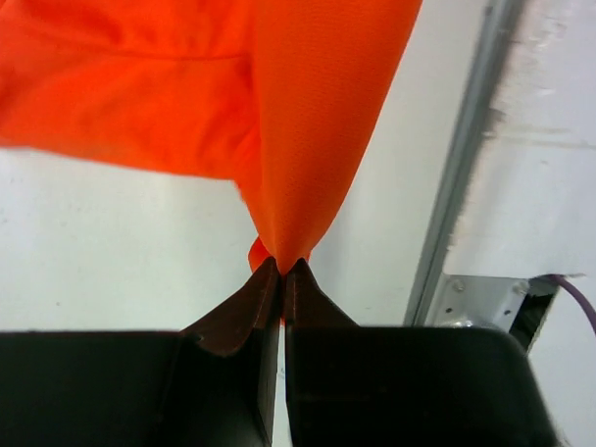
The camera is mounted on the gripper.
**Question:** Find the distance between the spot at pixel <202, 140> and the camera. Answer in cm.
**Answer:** 27 centimeters

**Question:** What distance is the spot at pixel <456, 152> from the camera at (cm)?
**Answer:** 30 centimeters

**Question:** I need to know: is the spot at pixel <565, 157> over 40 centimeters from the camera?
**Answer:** No

